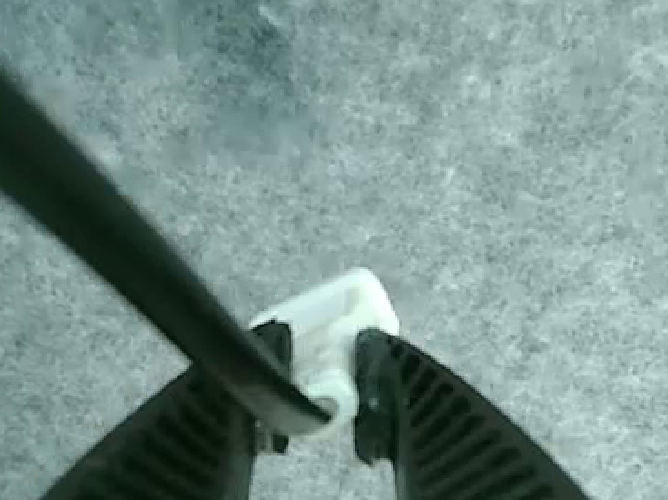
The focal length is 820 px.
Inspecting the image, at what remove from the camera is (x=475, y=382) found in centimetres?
19.9

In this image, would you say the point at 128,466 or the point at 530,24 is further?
the point at 530,24

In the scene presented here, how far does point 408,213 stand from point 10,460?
0.11 metres

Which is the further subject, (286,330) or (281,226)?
(281,226)

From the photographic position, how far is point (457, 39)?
0.18 m

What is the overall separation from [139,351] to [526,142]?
103mm

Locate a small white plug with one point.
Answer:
(339, 339)

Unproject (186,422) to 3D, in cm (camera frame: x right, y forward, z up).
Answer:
(-1.8, 10.7, -2.2)

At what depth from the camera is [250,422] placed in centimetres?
11.3

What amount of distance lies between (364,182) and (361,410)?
0.258 feet

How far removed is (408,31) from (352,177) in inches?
1.38

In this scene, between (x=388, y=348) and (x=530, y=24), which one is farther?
(x=530, y=24)

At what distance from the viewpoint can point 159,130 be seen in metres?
0.19

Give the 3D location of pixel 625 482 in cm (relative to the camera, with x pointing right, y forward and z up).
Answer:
(7.3, 20.5, -5.8)

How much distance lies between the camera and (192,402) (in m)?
0.11

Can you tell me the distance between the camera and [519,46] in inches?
7.02

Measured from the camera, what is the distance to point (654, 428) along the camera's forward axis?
200 millimetres

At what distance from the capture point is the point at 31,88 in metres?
0.18
